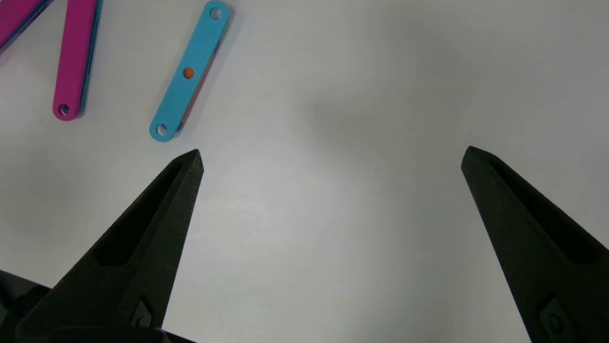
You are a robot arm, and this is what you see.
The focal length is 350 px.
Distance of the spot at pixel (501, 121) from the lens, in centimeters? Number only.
27.9

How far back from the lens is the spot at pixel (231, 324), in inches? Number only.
12.2

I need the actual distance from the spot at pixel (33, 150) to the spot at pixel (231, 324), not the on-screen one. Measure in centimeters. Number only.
23.1

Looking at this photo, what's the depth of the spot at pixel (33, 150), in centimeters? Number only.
30.1

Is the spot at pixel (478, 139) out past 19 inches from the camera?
No

